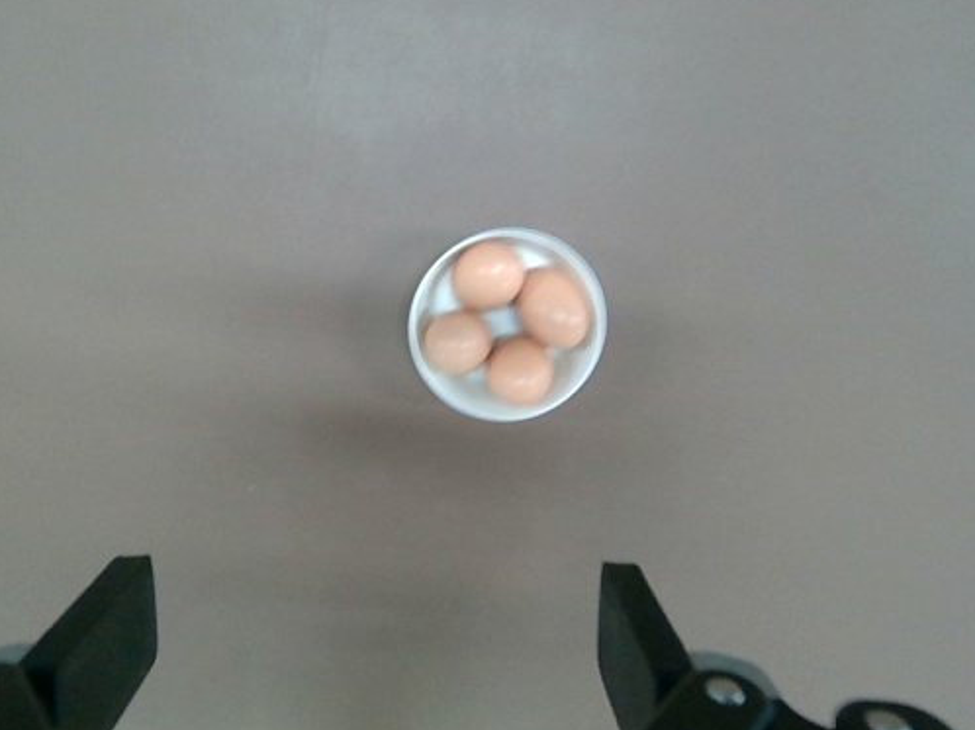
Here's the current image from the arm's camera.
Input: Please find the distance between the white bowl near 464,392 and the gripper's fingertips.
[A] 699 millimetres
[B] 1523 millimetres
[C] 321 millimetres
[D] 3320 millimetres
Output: [C] 321 millimetres
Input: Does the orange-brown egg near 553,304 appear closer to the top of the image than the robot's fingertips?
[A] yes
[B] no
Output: [A] yes
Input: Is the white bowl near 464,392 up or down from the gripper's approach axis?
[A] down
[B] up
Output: [A] down
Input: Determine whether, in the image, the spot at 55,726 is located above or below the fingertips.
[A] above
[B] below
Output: [B] below
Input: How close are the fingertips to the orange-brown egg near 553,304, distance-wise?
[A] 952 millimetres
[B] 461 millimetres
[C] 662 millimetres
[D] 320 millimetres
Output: [D] 320 millimetres
